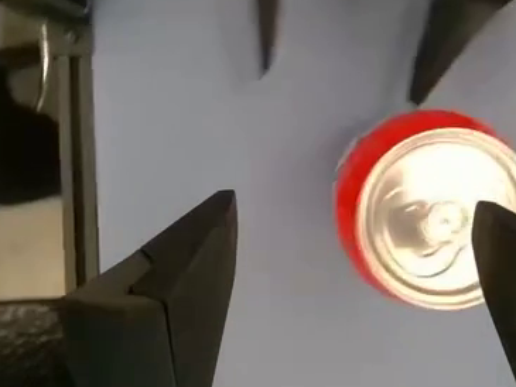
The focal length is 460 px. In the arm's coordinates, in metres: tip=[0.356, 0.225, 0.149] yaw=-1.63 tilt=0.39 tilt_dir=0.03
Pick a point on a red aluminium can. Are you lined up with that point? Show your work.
Red aluminium can: at (433, 164)
Going straight down, the gripper lands at: (359, 211)
Gap right in the image ≈ 0.021 m
Gap up in the image ≈ 0.013 m
Image right, in the arm's axes = (cos(yaw), sin(yaw)) = (cos(-1.63), sin(-1.63)) = (-0.059, -0.998)
Image up, in the arm's axes = (-sin(yaw), cos(yaw)) = (0.998, -0.059)
Move = gap right × image right + gap up × image up = 0.021 × (-0.059, -0.998) + 0.013 × (0.998, -0.059) = (0.012, -0.022) m
Target = tip + move = (0.356, 0.225) + (0.012, -0.022) = (0.368, 0.203) m
Distance to move = √(0.012² + (-0.022)²) = 0.025 m
Lined up (within 0.02 m)? 0.025 ≥ 0.02, so no
